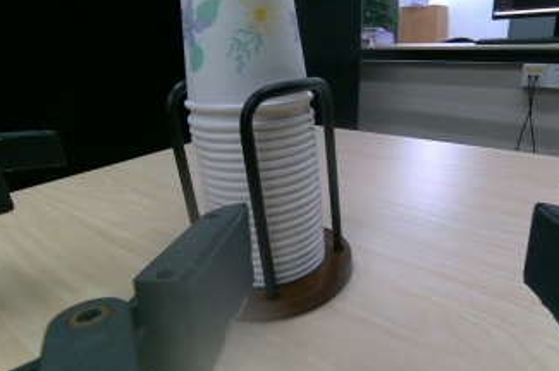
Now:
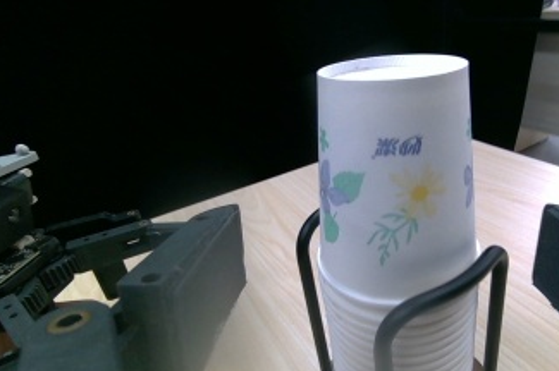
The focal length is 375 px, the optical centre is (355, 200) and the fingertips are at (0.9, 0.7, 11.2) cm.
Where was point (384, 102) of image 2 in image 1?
out of view
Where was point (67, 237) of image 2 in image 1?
out of view
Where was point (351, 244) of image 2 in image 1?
[214, 60]
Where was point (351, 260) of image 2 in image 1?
[214, 75]
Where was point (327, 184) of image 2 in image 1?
[191, 18]
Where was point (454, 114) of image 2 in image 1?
out of view
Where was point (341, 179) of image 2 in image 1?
[202, 8]
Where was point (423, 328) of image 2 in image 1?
[275, 131]
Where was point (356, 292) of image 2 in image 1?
[221, 104]
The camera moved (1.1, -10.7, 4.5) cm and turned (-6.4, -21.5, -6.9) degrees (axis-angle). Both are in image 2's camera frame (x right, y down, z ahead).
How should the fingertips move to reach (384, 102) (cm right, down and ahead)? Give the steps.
Same point in image 1: out of view, so can't triangulate
Depth by eye ≈ 11.3 cm
Right of the camera = (x - centre x) × depth / focal length = (384 - 355) × 11.3 / 375 = 0.9 cm
Down from the camera = (y - centre y) × depth / focal length = (102 - 200) × 11.3 / 375 = -3.0 cm
Offset = (right, down, depth) - fingertips = (0.9, -3.0, 11.3) - (0.9, 0.7, 11.2) = (0.0, -3.7, 0.1) cm
Would closing now pinch that exact spot? no
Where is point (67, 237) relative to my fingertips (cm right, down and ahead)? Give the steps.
Same point in image 1: out of view, so can't triangulate
Depth by eye ≈ 23.6 cm
Right of the camera ≈ -18.3 cm
Down from the camera ≈ 2.4 cm
Offset = (right, down, depth) - fingertips = (-18.3, 2.4, 23.6) - (0.9, 0.7, 11.2) = (-19.2, 1.7, 12.4) cm
Would closing now pinch that exact spot? no
